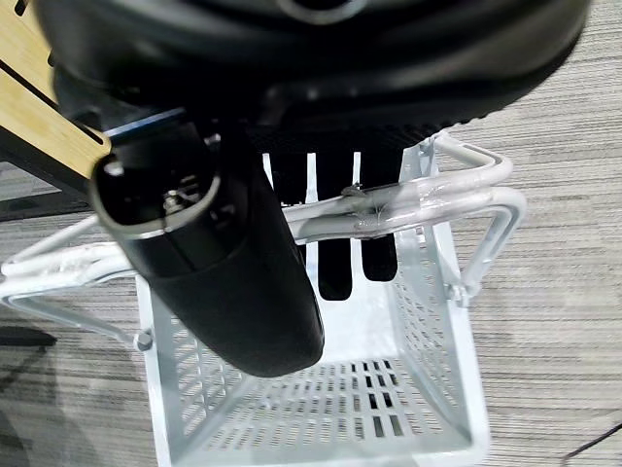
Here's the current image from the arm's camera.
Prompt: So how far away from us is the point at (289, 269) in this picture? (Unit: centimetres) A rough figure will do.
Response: 7 cm

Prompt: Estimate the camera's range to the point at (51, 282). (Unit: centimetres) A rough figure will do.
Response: 13 cm

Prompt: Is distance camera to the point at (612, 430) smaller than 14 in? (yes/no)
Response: No

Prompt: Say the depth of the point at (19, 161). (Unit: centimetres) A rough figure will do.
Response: 56 cm

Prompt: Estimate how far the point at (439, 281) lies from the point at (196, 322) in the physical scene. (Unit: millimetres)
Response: 213 mm

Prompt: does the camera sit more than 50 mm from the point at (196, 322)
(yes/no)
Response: Yes

